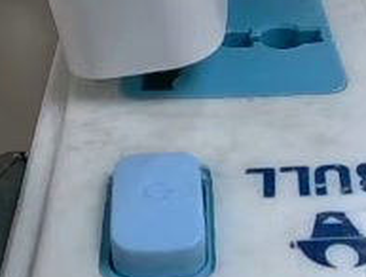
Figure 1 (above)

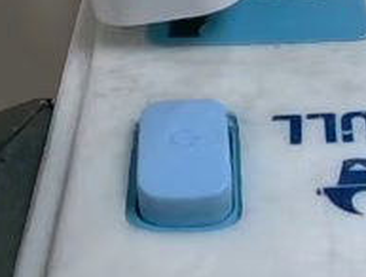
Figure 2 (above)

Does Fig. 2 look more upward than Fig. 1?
No.
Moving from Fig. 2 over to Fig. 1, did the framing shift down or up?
Up.
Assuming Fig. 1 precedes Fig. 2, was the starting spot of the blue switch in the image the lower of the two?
Yes.
